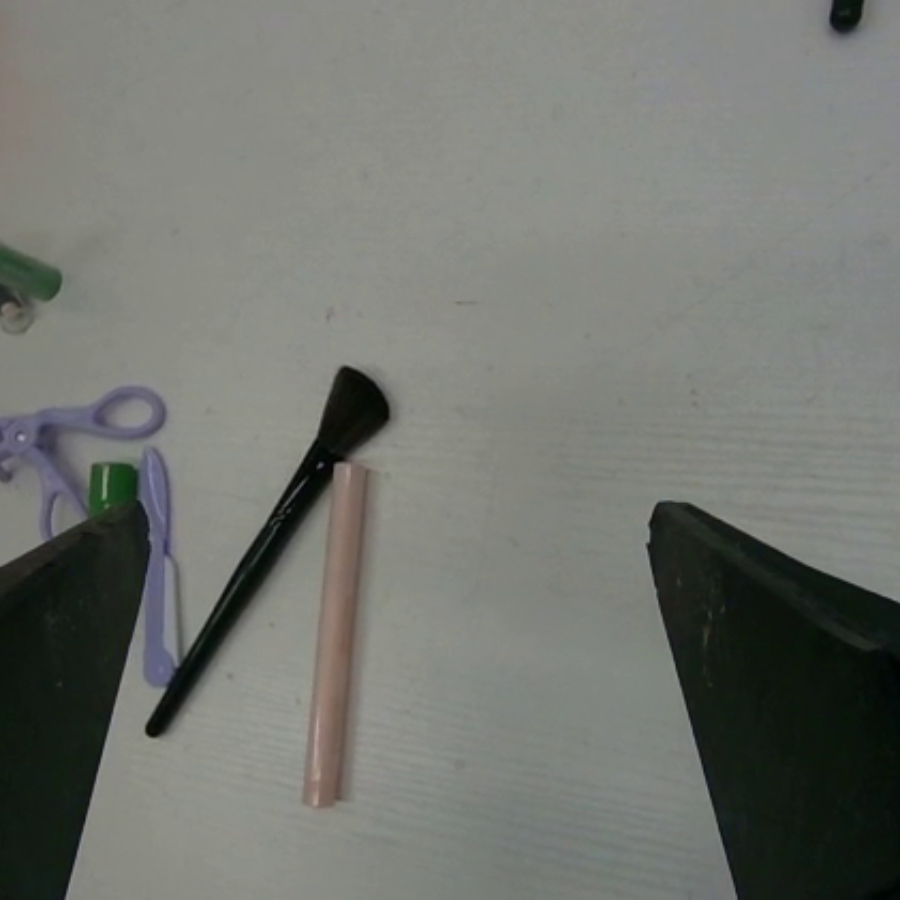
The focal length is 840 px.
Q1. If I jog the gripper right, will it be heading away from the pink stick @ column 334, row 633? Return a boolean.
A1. true

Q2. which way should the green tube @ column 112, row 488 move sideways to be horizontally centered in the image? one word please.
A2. right

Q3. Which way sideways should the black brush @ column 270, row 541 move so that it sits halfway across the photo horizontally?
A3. right

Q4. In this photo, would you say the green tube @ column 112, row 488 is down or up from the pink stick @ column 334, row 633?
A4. up

